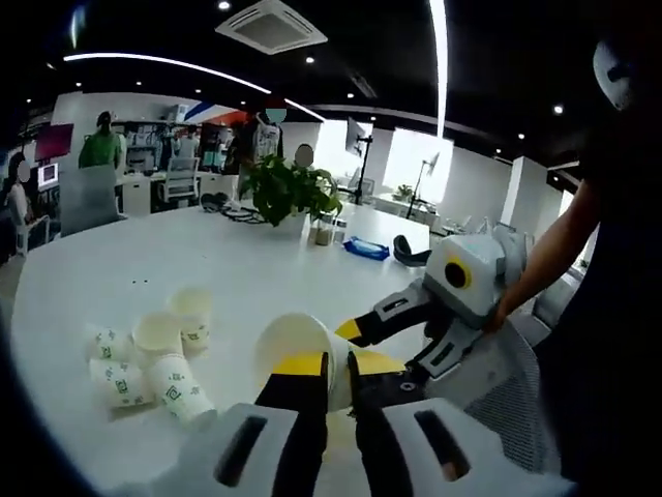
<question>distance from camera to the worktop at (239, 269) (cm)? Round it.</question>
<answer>about 54 cm</answer>
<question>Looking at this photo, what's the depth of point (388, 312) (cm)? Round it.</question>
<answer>about 20 cm</answer>
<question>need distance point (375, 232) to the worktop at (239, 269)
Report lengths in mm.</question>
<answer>about 822 mm</answer>
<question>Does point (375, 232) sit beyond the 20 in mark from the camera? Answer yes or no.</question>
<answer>yes</answer>
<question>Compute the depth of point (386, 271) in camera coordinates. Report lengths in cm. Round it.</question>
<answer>about 73 cm</answer>
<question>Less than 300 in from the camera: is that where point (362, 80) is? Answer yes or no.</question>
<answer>yes</answer>
